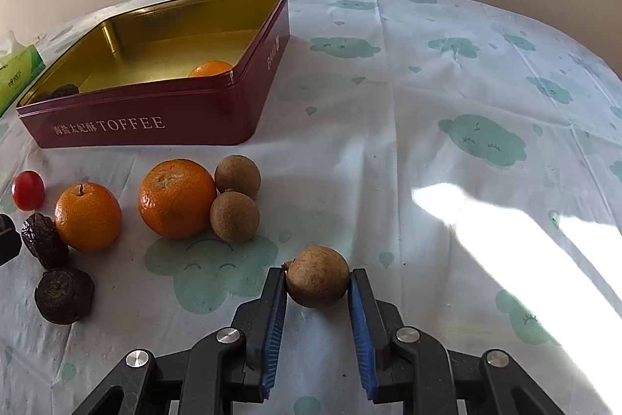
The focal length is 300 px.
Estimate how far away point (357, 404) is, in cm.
10.2
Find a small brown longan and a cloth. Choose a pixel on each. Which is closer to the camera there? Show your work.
Small brown longan: pixel (316, 276), depth ≈ 10.8 cm
Cloth: pixel (565, 241), depth ≈ 14.1 cm
Depths: 10.8 < 14.1
Answer: small brown longan
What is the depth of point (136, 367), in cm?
5.7
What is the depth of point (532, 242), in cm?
14.3
